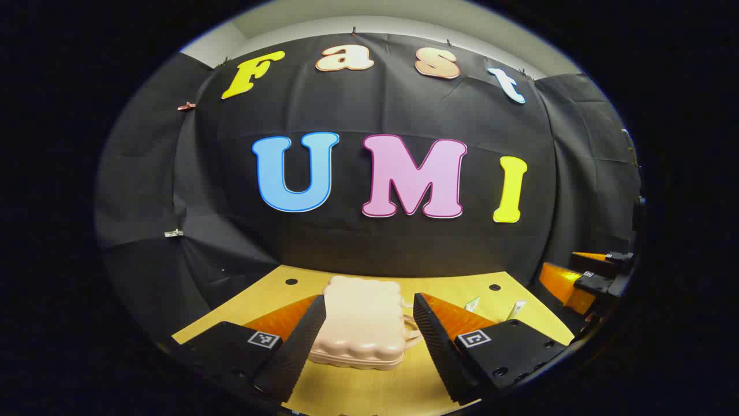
Prompt: Straight-line distance, the suitcase at (361,323) to the spot at pixel (230,263)? A rough figure will do.
Response: approximately 30 in

Prompt: How far apart, point to point, are the spot at pixel (400,117) and the spot at pixel (423,177)? A rough figure will do.
Response: approximately 10 in

Prompt: The spot at pixel (515,160) is how far from the spot at pixel (302,153)? A rough figure will do.
Response: approximately 32 in

Prompt: Could you tell me how far apart the spot at pixel (437,258) and the spot at pixel (226,259) really are? A rough figure will do.
Response: approximately 37 in

Prompt: What depth does the camera see the suitcase at (361,323) at? A rough figure will do.
Response: approximately 12 in

